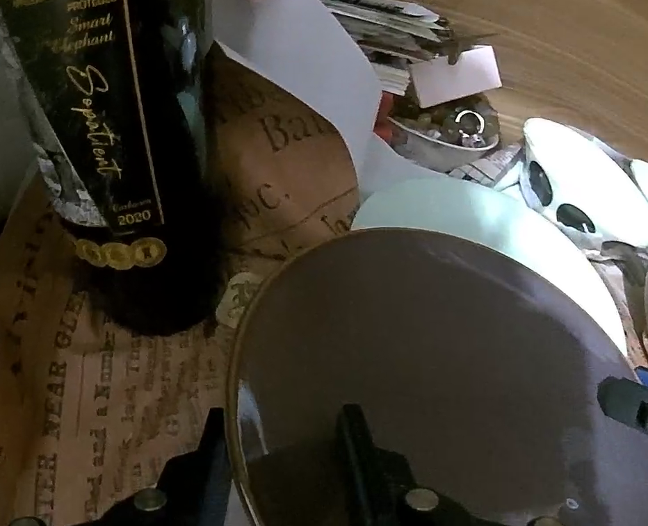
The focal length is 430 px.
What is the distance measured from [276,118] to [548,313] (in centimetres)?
16.2

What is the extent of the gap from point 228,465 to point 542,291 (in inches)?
6.82

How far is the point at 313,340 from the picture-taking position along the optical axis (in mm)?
143

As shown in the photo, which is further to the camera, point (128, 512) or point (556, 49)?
point (556, 49)

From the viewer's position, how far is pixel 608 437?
0.15m

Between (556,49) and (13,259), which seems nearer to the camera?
(13,259)

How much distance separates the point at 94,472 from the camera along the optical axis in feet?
0.46

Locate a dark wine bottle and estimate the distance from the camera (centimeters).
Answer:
(101,89), 9.9 centimeters

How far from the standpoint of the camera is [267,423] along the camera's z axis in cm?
11.0

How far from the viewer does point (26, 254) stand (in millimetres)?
161

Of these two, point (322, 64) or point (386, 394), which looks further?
point (322, 64)

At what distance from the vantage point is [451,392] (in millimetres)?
159

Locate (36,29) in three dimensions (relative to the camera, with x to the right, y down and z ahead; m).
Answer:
(-0.072, -0.064, 0.080)

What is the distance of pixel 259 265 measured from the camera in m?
0.22

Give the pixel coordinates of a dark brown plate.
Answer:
(441,389)

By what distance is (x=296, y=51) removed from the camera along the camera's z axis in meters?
0.18

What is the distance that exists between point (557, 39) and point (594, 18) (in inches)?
2.00

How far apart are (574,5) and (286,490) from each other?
17.09 inches

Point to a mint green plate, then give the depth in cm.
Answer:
[469, 207], 27.8 cm

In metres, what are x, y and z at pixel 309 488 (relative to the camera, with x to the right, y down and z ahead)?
(-0.003, 0.059, 0.101)
